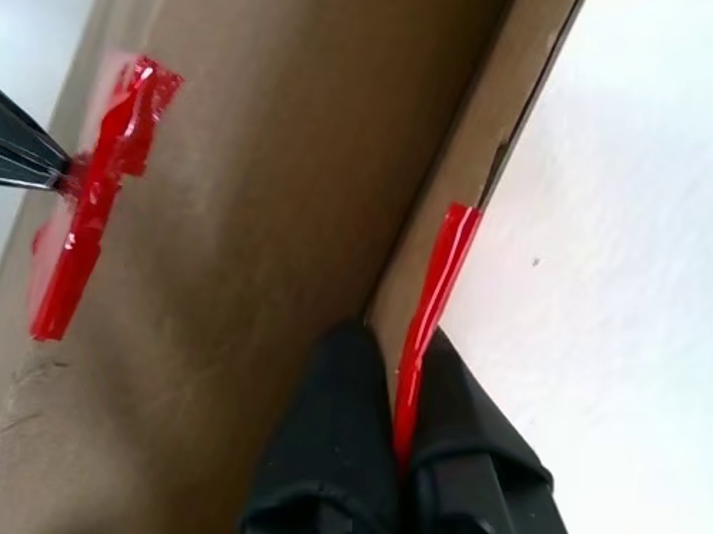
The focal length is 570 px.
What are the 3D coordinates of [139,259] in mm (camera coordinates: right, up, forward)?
(-32, 1, 83)

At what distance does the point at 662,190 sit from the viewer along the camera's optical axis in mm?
169

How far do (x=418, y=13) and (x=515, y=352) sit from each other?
115 millimetres

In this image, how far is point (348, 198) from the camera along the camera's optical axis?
0.10 meters

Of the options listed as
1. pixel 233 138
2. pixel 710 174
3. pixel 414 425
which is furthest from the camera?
pixel 710 174

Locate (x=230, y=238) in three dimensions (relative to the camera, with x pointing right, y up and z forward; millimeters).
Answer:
(-20, 4, 87)

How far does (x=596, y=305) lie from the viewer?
0.17 metres

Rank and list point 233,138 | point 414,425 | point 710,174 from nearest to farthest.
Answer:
point 414,425
point 233,138
point 710,174

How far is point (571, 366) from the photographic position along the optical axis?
17.3 cm

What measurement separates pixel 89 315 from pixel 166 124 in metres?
0.03

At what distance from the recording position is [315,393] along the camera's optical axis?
6.7 centimetres

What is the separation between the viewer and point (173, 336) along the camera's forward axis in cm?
8.9

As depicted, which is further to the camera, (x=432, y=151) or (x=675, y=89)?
(x=675, y=89)

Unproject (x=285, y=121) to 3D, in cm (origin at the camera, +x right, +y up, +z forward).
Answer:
(-1.1, 2.2, 8.6)

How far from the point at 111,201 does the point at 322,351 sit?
0.04m

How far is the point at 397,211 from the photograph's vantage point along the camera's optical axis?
9.9cm

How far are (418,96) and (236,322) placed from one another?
0.05m

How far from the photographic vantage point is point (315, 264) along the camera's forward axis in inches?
3.73

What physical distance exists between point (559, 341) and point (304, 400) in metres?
0.13

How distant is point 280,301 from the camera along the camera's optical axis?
9.4cm

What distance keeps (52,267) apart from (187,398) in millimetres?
30

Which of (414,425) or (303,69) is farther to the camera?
(303,69)
